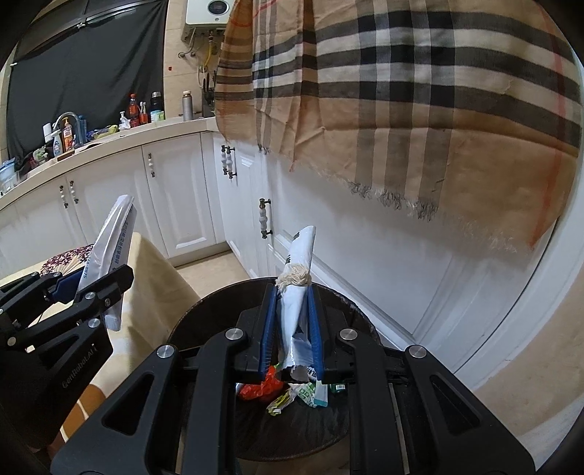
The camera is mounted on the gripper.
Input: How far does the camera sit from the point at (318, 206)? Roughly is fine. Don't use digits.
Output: four hundred fourteen millimetres
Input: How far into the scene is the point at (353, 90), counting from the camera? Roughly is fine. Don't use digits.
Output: one hundred ninety-nine millimetres
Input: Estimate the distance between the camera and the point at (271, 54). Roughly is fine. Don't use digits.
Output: two hundred ninety-five millimetres
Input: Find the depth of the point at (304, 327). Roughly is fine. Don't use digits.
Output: one hundred millimetres
